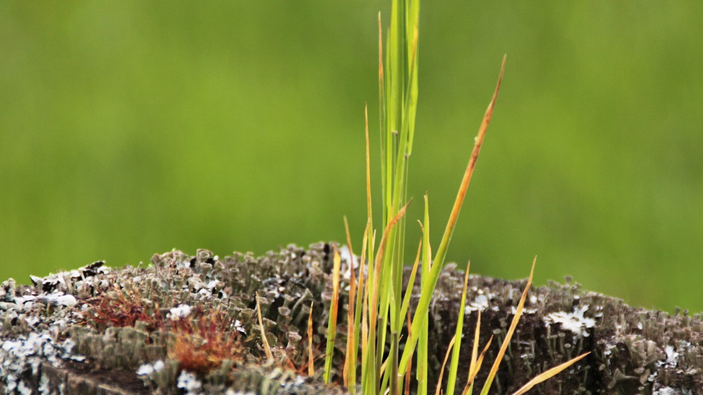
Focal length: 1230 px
Compute the depth of the tall grass blade at (449, 232) in camera coordinates.
Options: 0.247 metres | 0.135 metres | 0.074 metres | 0.451 metres
Answer: 0.247 metres
What does the dry yellow grass blade at (350, 319) measure lengthwise?
Options: 0.021 metres | 0.038 metres
Answer: 0.038 metres
For this image, determine the depth of the orange moss patch at (123, 310).
Options: 0.143 metres | 0.256 metres
Answer: 0.256 metres
Guess how far the dry yellow grass blade at (350, 319) is from the lens.
Options: 0.121 metres | 0.258 metres | 0.027 metres | 0.057 metres
Answer: 0.258 metres
